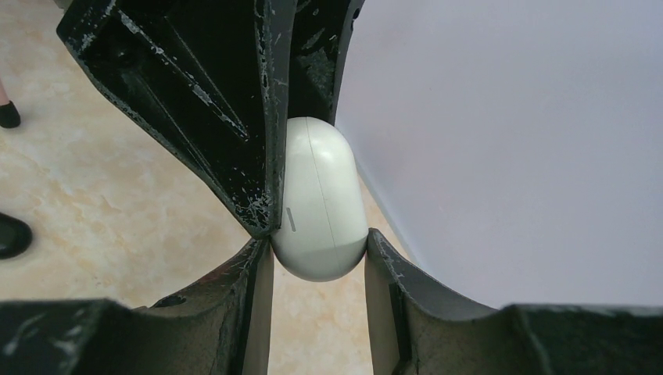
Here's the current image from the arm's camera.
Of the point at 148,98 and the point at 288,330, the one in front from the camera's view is the point at 148,98.
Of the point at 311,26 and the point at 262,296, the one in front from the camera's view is the point at 262,296.
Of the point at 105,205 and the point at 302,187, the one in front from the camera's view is the point at 302,187.
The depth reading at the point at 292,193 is 0.120 m.
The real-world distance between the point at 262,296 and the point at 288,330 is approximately 0.382 m.
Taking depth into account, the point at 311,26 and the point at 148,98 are 0.069 m apart.
